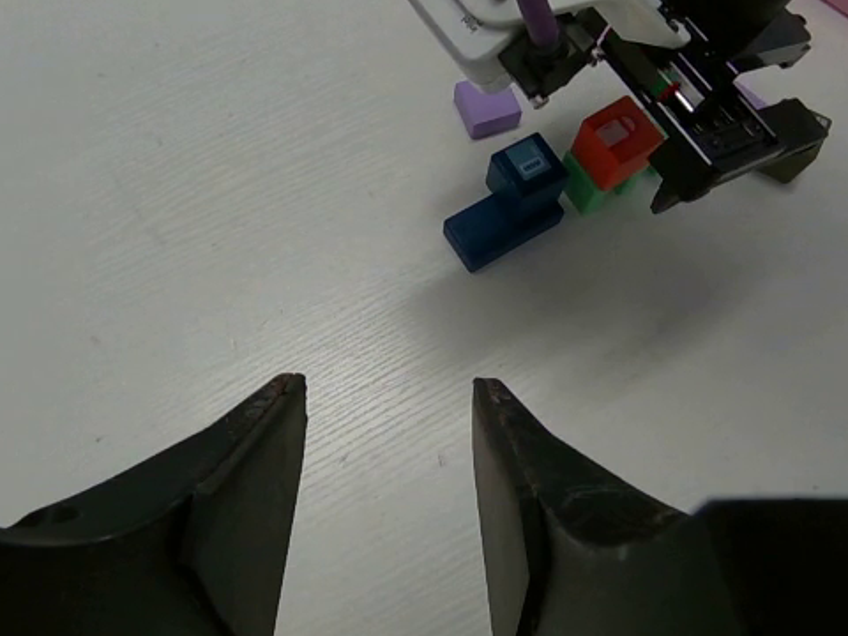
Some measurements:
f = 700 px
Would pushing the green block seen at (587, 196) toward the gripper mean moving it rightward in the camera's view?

no

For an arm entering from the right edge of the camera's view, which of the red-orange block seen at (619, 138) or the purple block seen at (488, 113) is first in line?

the red-orange block

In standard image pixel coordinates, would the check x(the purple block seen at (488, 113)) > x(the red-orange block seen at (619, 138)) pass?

no

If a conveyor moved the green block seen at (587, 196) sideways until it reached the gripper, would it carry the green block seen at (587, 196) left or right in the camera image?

left

